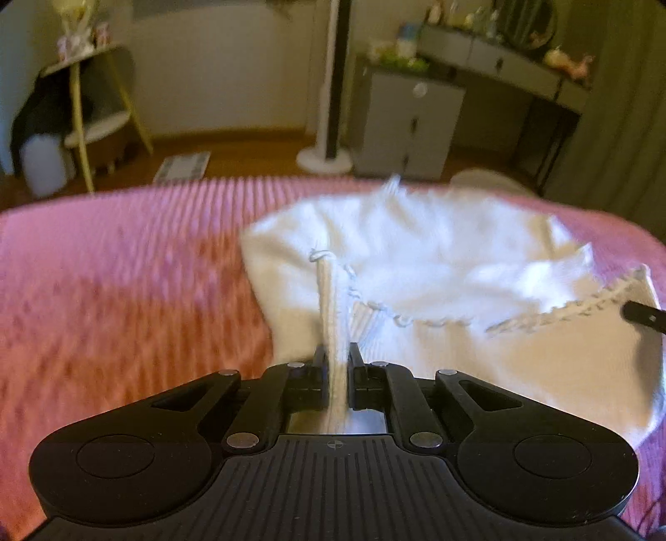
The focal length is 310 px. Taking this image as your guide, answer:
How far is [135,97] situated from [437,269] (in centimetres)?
178.1

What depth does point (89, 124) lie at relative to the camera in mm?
1108

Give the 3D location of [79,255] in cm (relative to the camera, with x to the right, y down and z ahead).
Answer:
(-28.8, -2.7, 26.8)

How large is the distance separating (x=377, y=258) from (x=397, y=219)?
7.6 cm

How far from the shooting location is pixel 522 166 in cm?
167.3

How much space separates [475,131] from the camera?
1596mm

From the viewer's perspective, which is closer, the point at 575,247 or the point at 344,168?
the point at 575,247

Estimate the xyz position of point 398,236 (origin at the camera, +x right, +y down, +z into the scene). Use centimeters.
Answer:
(6.9, -4.5, 32.2)

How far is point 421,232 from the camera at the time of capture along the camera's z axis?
1.089 feet

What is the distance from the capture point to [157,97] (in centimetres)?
126.8

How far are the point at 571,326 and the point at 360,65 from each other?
1306mm

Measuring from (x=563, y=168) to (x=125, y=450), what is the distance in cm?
191.5

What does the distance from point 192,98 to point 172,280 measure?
1560mm

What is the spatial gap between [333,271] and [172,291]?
16.4cm

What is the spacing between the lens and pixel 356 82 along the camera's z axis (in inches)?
46.01

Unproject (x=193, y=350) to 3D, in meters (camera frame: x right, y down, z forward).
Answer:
(-0.107, 0.054, 0.218)

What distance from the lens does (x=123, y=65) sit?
106.1 cm

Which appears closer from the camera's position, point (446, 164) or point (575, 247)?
point (575, 247)

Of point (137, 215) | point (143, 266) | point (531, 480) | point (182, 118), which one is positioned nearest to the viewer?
point (531, 480)

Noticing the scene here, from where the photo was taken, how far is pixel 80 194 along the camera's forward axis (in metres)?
1.168

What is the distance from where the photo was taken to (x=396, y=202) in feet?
1.164

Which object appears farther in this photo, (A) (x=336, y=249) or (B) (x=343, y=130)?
(B) (x=343, y=130)

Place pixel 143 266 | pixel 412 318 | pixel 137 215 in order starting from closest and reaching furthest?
pixel 412 318, pixel 143 266, pixel 137 215
